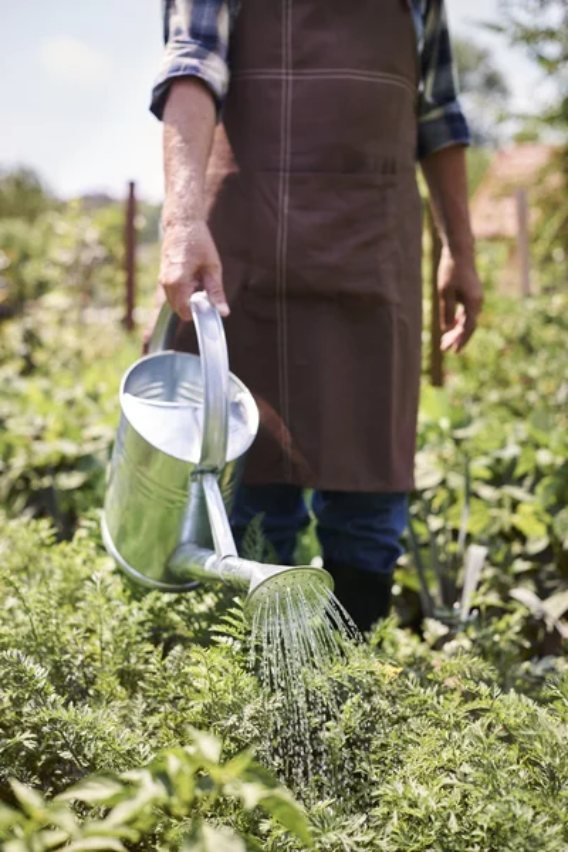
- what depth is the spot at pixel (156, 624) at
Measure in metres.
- 1.99 m.
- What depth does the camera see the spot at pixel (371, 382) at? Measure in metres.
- 2.23 m.
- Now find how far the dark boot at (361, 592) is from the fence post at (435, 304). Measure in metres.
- 1.43 m.
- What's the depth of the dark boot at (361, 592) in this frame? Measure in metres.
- 2.29 m.
